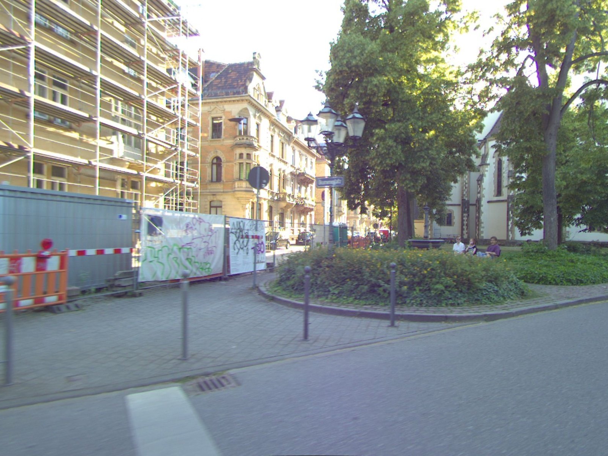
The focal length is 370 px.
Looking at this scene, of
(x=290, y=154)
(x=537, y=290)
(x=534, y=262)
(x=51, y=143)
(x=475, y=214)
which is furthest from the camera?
(x=290, y=154)

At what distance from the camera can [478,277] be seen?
8.26m

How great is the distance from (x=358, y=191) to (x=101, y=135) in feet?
54.0

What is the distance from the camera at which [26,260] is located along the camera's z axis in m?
6.55

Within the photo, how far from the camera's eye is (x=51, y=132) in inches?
684

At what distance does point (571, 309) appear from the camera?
24.9ft

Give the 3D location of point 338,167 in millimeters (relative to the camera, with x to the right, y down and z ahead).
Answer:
(2142, -3633, 23344)

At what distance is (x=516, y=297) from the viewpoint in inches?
325

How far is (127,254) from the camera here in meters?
9.93

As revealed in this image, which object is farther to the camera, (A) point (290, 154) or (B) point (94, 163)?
(A) point (290, 154)

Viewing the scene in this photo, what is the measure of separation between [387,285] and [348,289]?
157 centimetres

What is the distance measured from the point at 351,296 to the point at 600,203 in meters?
18.1

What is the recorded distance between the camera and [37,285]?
673cm

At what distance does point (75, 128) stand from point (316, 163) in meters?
51.1

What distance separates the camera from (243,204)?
35443 millimetres

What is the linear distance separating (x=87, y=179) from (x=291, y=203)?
2905 centimetres

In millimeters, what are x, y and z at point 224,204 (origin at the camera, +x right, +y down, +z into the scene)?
(-7562, -2136, 35976)

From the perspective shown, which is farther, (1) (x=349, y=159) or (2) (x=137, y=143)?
(2) (x=137, y=143)

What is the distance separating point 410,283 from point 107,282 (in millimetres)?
6576

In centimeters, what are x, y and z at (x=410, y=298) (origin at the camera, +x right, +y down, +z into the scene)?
(213, 135, 741)

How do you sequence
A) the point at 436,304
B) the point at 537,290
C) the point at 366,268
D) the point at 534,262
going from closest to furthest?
the point at 436,304 < the point at 366,268 < the point at 537,290 < the point at 534,262

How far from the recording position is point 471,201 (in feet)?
156

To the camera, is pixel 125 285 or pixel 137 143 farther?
pixel 137 143
